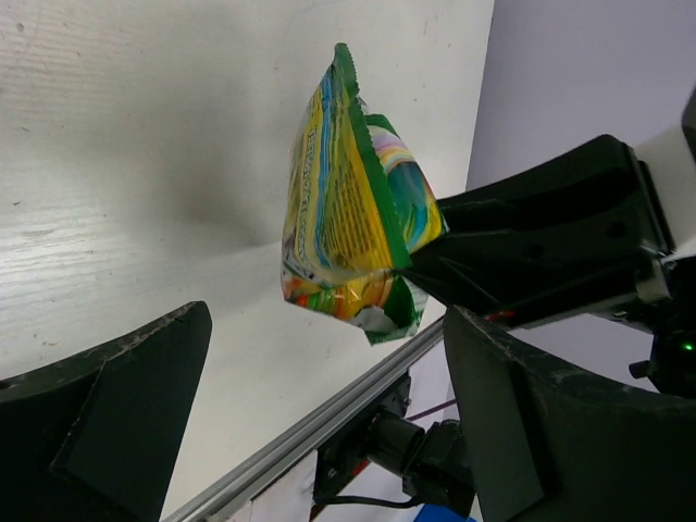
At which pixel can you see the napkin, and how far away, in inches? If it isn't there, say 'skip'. skip
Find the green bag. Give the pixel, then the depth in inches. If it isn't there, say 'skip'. (348, 206), 5.7 inches
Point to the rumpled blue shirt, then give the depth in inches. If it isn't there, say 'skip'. skip
